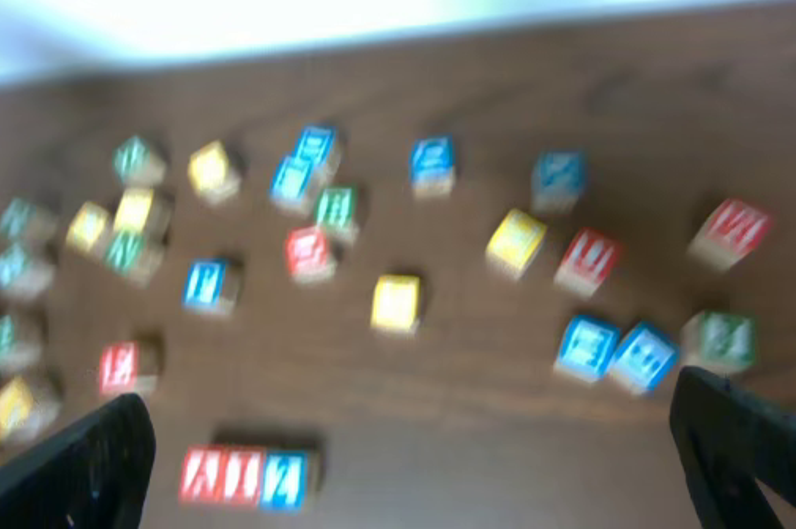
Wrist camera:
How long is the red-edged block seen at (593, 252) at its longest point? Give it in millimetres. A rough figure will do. 46 mm
